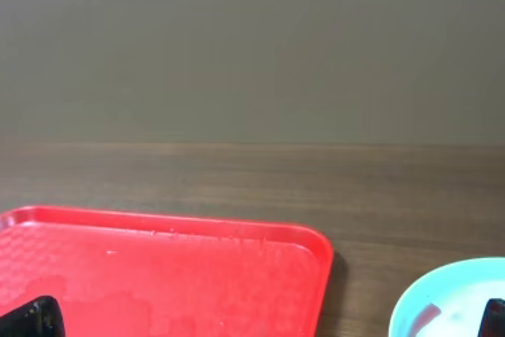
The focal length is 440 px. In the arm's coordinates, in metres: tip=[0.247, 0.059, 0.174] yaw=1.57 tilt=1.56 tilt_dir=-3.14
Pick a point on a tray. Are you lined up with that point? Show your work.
Tray: at (182, 269)
Going straight down, the gripper lands: below the picture
Offset right in the picture ≈ -0.105 m
Offset up in the picture ≈ 0.251 m
Picture right, in the arm's axes = (cos(yaw), sin(yaw)) = (cos(1.57), sin(1.57)) = (0.001, 1.000)
Picture up, in the arm's axes = (-sin(yaw), cos(yaw)) = (-1.000, 0.001)
Move = offset right × picture right + offset up × picture up = -0.105 × (0.001, 1.000) + 0.251 × (-1.000, 0.001) = (-0.251, -0.105) m
New position = tip + move = (0.247, 0.059) + (-0.251, -0.105) = (-0.004, -0.046) m
Distance to move = √((-0.251)² + (-0.105)²) = 0.272 m
Lined up (within 0.02 m)? 0.272 ≥ 0.02, so no
